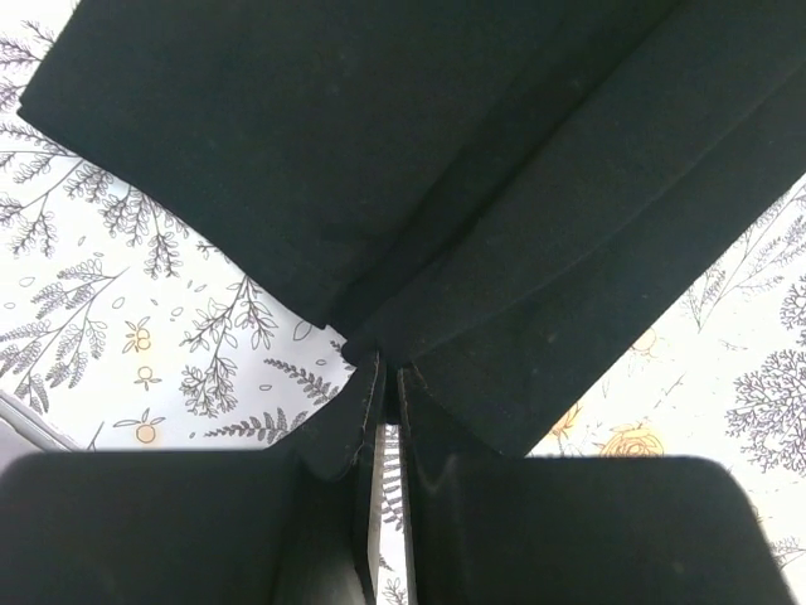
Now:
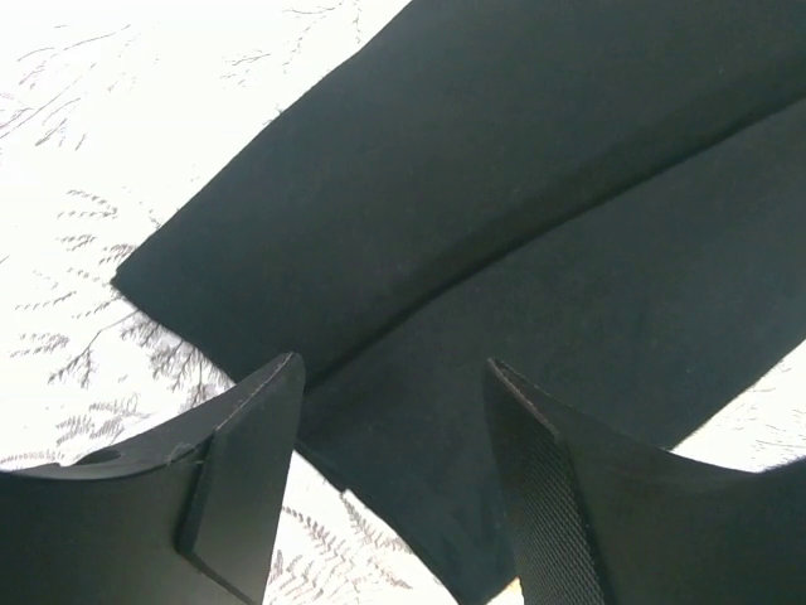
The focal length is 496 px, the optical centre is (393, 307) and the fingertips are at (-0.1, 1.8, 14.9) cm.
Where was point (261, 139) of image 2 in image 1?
out of view
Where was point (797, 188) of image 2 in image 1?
out of view
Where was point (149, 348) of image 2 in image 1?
[99, 203]
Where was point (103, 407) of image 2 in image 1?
[71, 275]
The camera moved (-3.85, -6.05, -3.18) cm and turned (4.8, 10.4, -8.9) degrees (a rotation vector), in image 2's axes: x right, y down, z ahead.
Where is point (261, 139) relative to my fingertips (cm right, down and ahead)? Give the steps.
Same point in image 1: out of view, so can't triangulate
Estimated depth ≈ 18.9 cm
Right of the camera = (x - centre x) × depth / focal length = (261 - 393) × 18.9 / 496 = -5.0 cm
Down from the camera = (y - centre y) × depth / focal length = (139 - 307) × 18.9 / 496 = -6.4 cm
Offset = (right, down, depth) - fingertips = (-5.0, -6.4, 18.9) - (-0.1, 1.8, 14.9) = (-4.9, -8.2, 4.0) cm
Would closing now pinch that exact spot? no
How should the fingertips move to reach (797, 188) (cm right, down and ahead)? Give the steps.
Same point in image 1: out of view, so can't triangulate
Estimated depth ≈ 22.1 cm
Right of the camera ≈ 18.3 cm
Down from the camera ≈ -5.4 cm
Offset = (right, down, depth) - fingertips = (18.3, -5.4, 22.1) - (-0.1, 1.8, 14.9) = (18.4, -7.2, 7.2) cm
Would closing now pinch that exact spot? no
